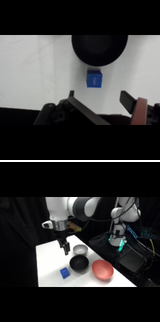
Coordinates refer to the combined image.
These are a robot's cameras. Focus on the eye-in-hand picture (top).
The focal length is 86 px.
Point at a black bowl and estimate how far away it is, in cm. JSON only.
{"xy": [99, 49], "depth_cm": 33.3}
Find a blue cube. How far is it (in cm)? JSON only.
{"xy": [95, 78], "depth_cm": 32.5}
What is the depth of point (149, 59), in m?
0.341
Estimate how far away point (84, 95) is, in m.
0.407
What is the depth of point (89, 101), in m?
0.418
